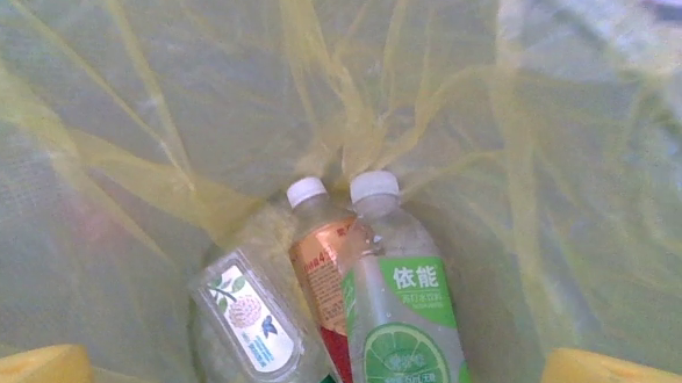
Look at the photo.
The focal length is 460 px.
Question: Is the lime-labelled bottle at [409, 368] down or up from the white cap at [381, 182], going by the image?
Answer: down

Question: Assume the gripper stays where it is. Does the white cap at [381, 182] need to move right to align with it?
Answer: nope

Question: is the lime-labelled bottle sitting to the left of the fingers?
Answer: nope

